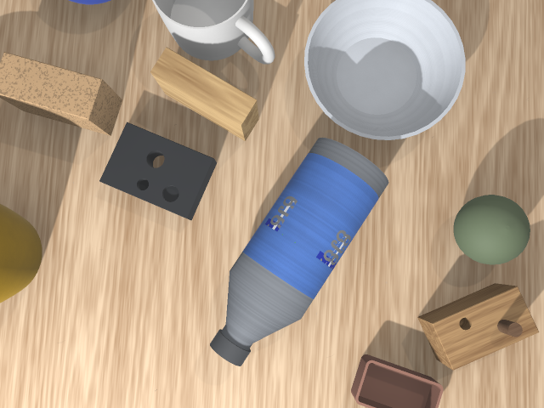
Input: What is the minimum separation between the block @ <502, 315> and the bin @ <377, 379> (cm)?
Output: 1.5
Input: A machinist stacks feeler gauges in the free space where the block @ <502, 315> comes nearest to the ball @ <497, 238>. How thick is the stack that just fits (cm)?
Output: 1.9
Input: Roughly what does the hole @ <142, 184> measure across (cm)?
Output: 1.0
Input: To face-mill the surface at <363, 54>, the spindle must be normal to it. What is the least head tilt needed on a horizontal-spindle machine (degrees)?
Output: 90
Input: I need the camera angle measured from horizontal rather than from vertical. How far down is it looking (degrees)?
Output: 84
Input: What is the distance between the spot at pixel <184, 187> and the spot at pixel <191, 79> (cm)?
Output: 8.8
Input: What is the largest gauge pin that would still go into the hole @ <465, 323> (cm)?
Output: 0.9
